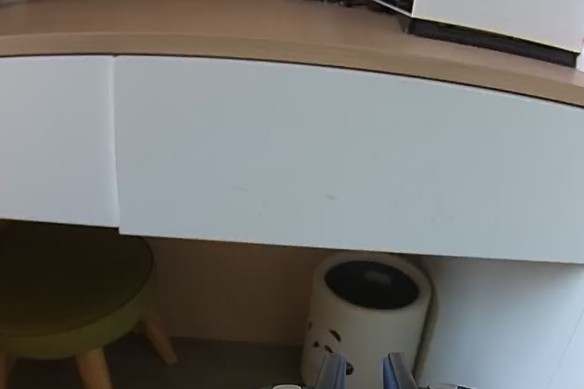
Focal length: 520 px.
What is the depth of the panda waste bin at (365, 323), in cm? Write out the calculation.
Physical span ~ 22.8 cm
Edge pixels: (307, 324), (421, 341)
Span in pixels = sqrt((421 - 307)**2 + (341 - 324)**2) = 115 px
Depth = focal length * physical span / span in pixels = 520 * 22.8 / 115 = 103.1 cm
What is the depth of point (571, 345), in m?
0.55
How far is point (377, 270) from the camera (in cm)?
108.5
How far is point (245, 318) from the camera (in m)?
1.18
